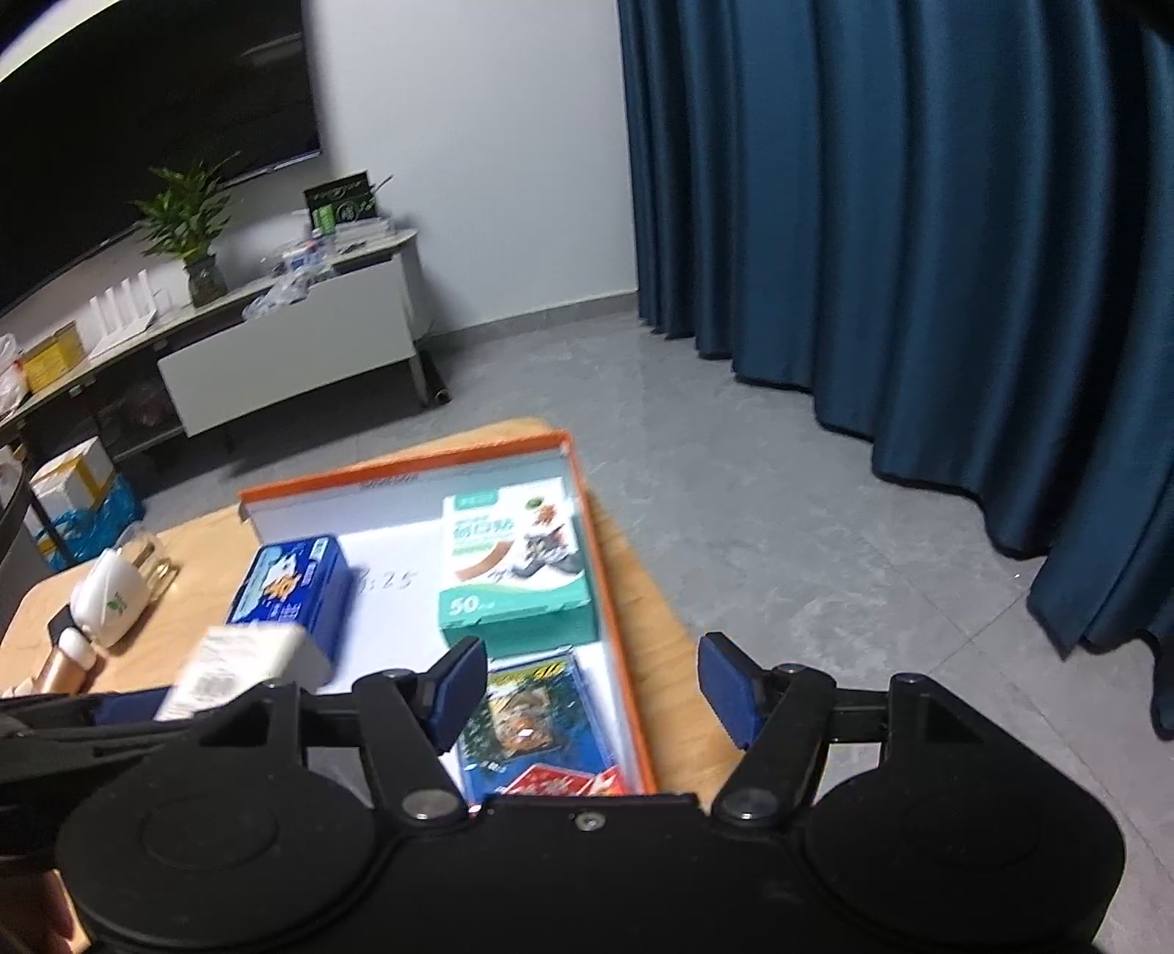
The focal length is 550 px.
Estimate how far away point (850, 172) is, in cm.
79.7
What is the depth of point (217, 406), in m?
1.05
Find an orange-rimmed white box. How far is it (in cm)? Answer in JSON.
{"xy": [381, 511], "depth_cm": 33.9}
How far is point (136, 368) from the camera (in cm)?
102.2
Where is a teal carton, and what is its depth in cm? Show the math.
Pixel: (515, 588)
Edges: (441, 583), (583, 558)
Apparent span = sqrt((583 - 441)^2 + (583 - 558)^2) = 144 px
True span ≈ 7.1 cm
Distance from the camera = focal length * true span / apparent span = 550 * 7.1 / 144 = 27.1 cm
